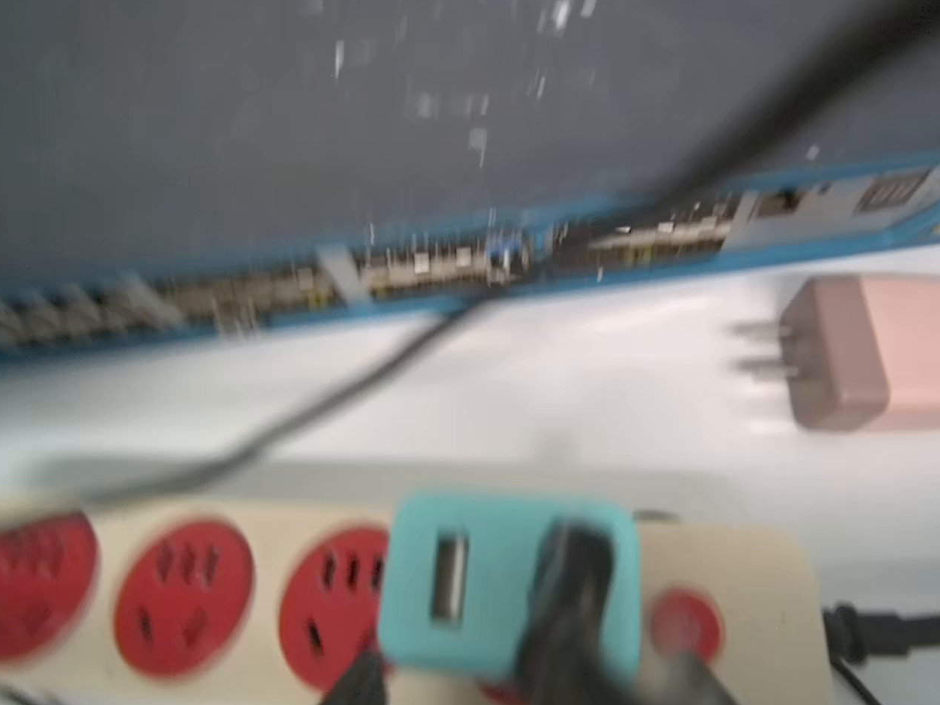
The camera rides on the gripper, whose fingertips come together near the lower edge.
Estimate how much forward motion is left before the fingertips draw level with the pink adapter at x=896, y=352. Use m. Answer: 0.068 m along the approach axis.
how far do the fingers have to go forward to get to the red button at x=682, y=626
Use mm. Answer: 19 mm forward.
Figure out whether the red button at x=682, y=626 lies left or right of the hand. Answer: Right, I think.
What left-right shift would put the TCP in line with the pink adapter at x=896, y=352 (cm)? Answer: 10.3 cm to the right or so.
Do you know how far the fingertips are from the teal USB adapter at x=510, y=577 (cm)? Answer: Approximately 2.7 cm.
